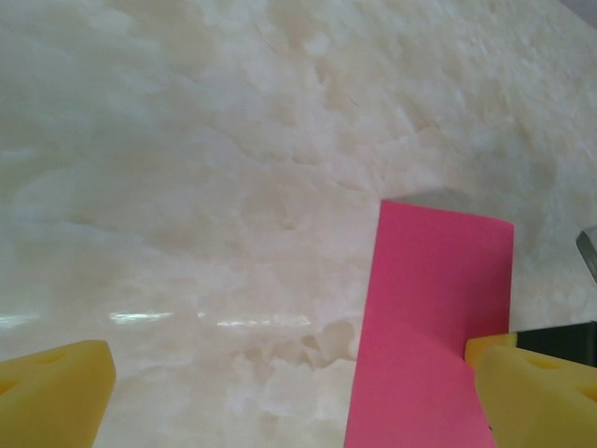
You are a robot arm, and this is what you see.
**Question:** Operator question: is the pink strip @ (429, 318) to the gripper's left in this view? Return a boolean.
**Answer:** False

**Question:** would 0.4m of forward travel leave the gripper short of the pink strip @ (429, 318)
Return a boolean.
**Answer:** False

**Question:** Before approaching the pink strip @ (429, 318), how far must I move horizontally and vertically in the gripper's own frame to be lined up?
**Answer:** Right by 0.101m and down by 0.109m

